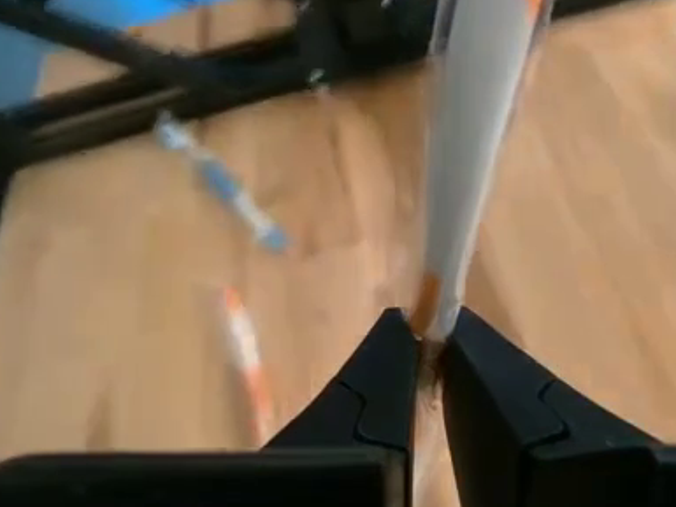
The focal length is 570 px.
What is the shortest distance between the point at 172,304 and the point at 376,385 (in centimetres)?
38.3

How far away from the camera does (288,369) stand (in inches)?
14.97

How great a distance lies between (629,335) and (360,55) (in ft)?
1.046

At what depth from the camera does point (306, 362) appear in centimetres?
38.0

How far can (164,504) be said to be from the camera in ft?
0.118

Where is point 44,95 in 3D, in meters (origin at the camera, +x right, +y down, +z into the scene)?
(-0.304, -0.165, 0.602)

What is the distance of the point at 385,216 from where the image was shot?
42.6 centimetres

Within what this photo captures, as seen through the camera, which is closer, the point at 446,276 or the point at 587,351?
the point at 446,276

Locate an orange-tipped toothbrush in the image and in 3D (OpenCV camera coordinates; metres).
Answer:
[474, 107], at (0.017, -0.018, 0.069)

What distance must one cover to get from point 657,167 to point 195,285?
350 mm

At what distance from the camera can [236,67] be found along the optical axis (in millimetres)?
525

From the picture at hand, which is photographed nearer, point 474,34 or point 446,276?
point 474,34

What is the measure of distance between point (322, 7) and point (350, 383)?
51.1 cm

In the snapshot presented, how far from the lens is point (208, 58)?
1.828 ft

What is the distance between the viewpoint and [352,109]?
496 mm

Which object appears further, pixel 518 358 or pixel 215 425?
pixel 215 425

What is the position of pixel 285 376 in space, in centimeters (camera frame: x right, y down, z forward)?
(-3.4, 8.0, 37.9)

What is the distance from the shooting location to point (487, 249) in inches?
15.28
